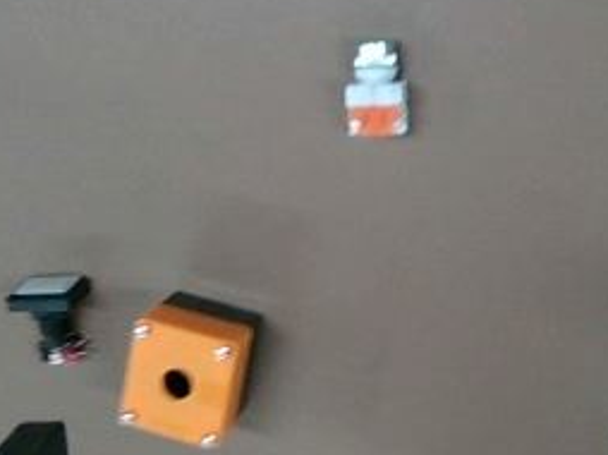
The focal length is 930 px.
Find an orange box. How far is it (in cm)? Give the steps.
Position in the image: (192, 343)
Opposite edges: (126, 357), (246, 380)
Size in pixels = sqrt((246 - 126)**2 + (380 - 357)**2) = 122 px
Real size ~ 8.2 cm
Depth = focal length * real size / size in pixels = 930 * 8.2 / 122 = 62.5 cm
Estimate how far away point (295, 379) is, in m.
0.67
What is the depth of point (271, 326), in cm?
67.0
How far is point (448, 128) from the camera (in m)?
0.63
